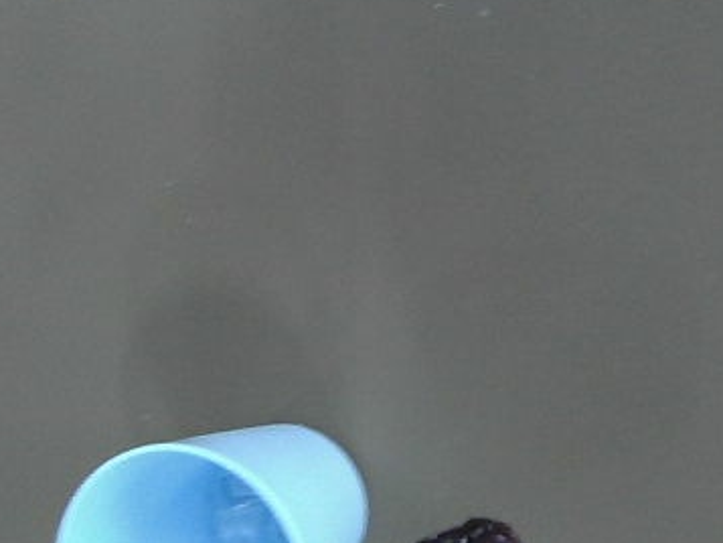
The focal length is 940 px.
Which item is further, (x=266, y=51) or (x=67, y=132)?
(x=67, y=132)

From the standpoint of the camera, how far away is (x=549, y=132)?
0.984ft

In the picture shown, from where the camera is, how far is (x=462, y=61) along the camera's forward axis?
0.308m

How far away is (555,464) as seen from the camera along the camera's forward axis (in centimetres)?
30.4

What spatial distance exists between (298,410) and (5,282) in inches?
5.16

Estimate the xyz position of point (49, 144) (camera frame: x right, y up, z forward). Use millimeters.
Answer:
(-119, 48, 361)

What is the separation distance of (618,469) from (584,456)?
11mm

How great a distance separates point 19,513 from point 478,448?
18.8cm

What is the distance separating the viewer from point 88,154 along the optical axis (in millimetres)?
356

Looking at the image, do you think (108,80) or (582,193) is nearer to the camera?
(582,193)

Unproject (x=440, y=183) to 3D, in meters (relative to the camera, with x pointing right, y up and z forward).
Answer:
(0.026, 0.030, 0.312)

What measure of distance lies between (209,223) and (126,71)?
0.215 ft

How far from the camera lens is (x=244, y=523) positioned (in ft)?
1.069

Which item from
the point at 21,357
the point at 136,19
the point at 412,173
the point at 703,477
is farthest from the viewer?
the point at 21,357

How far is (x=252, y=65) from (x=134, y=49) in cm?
4.8

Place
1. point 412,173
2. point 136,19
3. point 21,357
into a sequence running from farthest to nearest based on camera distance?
point 21,357 > point 136,19 > point 412,173

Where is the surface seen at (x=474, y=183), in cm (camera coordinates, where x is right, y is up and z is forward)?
(3.8, 2.9, 30.9)

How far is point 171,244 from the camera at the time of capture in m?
0.346

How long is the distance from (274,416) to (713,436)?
0.486 feet

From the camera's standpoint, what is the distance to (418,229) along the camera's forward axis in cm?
31.5

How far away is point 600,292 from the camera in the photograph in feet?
0.974

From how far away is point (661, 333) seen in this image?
0.956ft

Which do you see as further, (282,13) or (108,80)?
(108,80)
